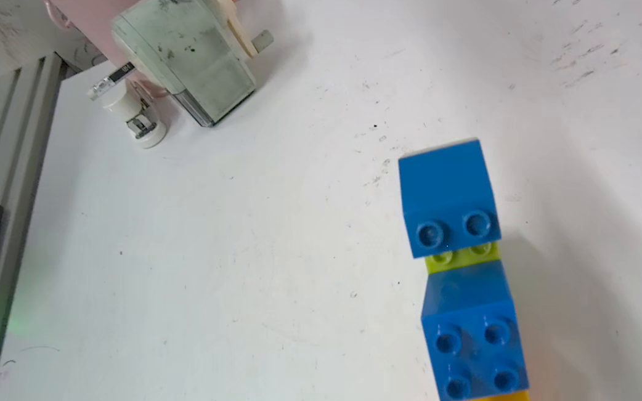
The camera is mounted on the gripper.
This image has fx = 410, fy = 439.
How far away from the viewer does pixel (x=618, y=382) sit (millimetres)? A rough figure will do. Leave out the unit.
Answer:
166
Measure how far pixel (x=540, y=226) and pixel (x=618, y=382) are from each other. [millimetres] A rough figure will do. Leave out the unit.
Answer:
86
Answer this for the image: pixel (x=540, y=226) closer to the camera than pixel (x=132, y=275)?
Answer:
Yep.
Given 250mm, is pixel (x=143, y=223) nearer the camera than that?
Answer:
Nope.
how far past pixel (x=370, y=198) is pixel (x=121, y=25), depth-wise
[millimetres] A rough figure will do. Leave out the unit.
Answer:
57
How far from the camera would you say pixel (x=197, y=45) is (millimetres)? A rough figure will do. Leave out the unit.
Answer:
350
